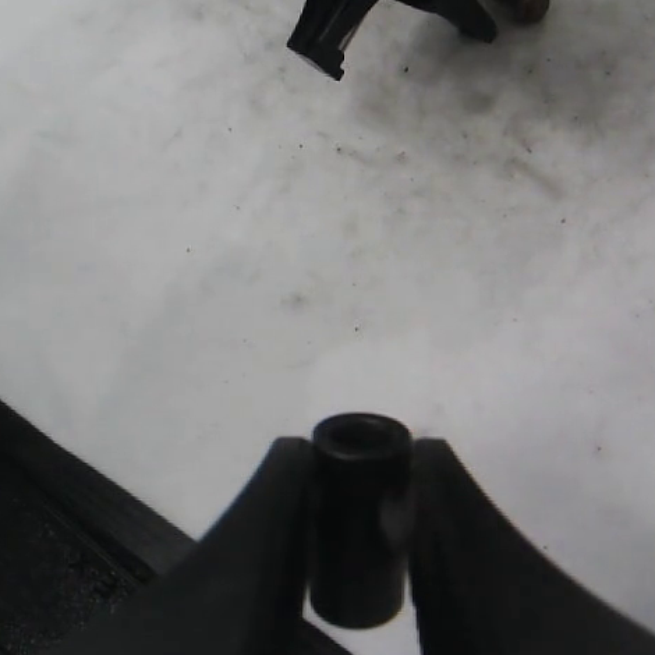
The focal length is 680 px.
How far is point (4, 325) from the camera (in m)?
0.369
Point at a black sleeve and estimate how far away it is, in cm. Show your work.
Location: (361, 517)
Endpoints: (363, 413), (363, 629)
Size in the image = 629 − 413 = 216 px
Physical size ≈ 3.5 cm
Depth = focal length × physical size ÷ size in the image = 680 × 3.5 ÷ 216 = 11.0 cm
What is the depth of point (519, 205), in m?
0.326
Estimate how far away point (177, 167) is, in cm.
36.9
